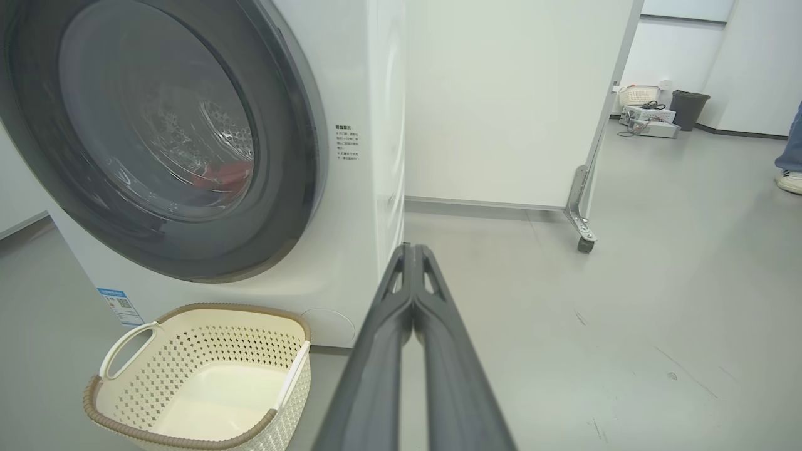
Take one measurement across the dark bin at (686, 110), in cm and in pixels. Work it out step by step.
Physical span ≈ 31.1 cm
Endpoints: (669, 106), (700, 114)
Span in pixels = √((700 − 669)² + (114 − 106)²) = 32 px
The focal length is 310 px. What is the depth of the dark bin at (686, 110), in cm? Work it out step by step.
Depth = focal length × physical span / span in pixels = 310 × 31.1 / 32 = 301.3 cm
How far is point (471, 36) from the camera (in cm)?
86.8
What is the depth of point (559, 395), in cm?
57.7
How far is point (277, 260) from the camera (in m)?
0.452
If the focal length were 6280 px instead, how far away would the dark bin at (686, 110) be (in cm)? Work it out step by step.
Depth = focal length × physical span / span in pixels = 6280 × 31.1 / 32 = 6103.4 cm
